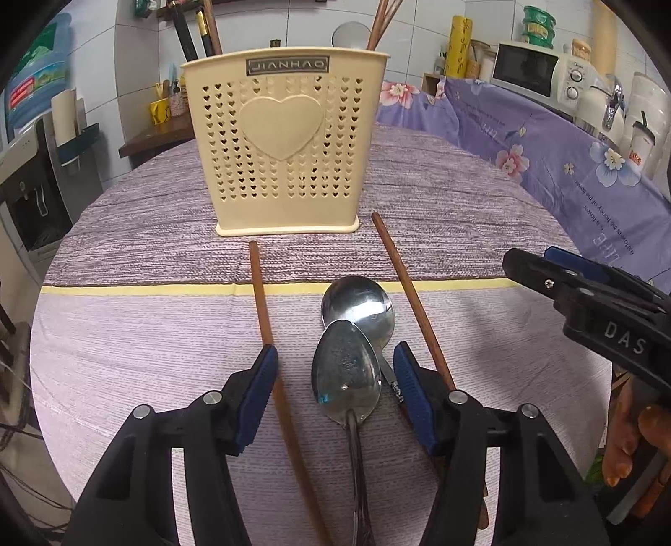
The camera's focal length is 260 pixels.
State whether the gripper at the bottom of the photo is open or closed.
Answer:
The gripper is open, with a wide gap between its blue-tipped fingers.
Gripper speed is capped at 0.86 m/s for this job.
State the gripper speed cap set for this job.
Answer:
The gripper speed cap is 0.86 m/s.
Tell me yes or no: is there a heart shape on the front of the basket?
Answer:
Yes, there is.
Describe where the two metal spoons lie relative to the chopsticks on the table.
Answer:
The two spoons lie between the two brown chopsticks on the table.
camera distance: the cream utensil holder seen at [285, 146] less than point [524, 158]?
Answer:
Yes.
